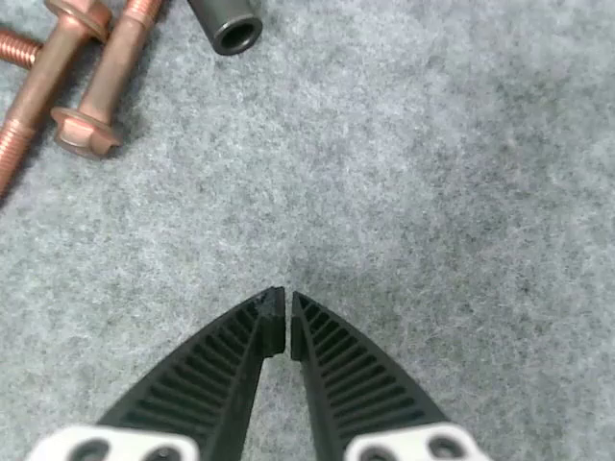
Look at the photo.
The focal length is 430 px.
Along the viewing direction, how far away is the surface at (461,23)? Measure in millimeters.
Around 151 mm.
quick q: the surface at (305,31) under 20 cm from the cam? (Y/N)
Y
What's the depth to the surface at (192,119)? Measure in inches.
Roughly 5.7 in.
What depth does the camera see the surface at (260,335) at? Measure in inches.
4.4 in from the camera.
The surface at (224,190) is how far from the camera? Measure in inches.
Roughly 5.6 in from the viewpoint.
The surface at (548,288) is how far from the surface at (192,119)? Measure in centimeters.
approx 13.0 cm
